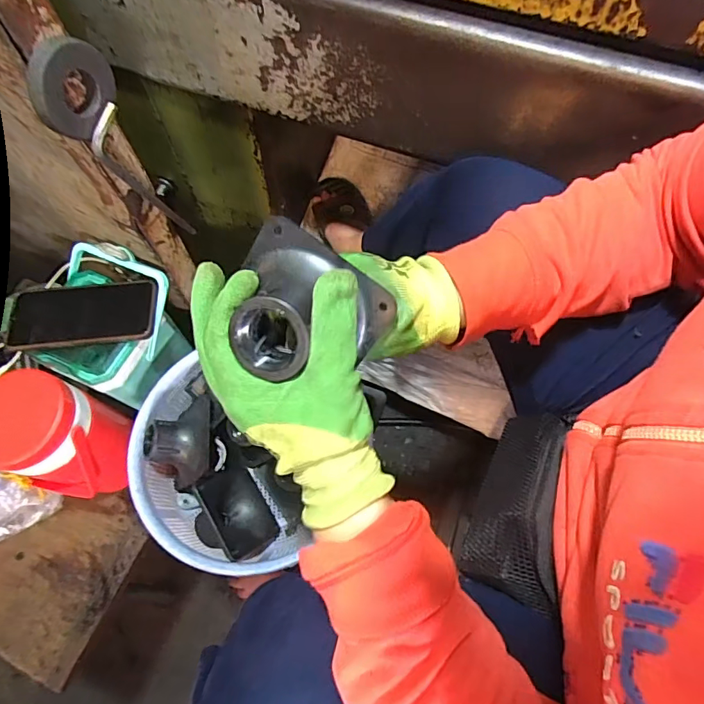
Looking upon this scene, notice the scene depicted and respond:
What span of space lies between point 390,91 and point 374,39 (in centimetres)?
4.9

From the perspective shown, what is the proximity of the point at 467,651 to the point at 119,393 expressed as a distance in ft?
1.590

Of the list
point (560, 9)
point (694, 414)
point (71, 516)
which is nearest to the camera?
point (694, 414)

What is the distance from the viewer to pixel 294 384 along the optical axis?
242mm

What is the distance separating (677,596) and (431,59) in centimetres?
44.8

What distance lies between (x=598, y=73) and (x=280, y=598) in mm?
506

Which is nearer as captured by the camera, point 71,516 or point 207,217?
point 71,516

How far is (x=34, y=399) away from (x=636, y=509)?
1.775 feet

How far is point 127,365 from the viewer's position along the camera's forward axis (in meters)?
0.537

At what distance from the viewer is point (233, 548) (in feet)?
1.547

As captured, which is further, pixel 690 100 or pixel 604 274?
pixel 690 100

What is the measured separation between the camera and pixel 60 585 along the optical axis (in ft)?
1.946

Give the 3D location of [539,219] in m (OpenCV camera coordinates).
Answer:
(0.136, -0.096, 0.334)

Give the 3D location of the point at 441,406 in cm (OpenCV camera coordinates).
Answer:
(17.9, 11.0, 92.0)

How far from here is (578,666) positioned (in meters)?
0.257

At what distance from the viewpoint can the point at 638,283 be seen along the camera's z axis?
0.336m

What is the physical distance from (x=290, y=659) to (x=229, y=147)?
2.073ft

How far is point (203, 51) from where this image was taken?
52.4 centimetres

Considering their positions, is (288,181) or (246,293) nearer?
(246,293)

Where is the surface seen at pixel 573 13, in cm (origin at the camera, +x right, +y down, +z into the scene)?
(17.6, -26.9, 36.4)

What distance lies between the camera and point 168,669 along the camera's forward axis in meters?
0.930

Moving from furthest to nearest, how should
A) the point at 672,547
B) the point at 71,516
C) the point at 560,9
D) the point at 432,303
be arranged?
the point at 71,516, the point at 560,9, the point at 432,303, the point at 672,547

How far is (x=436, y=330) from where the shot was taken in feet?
0.988
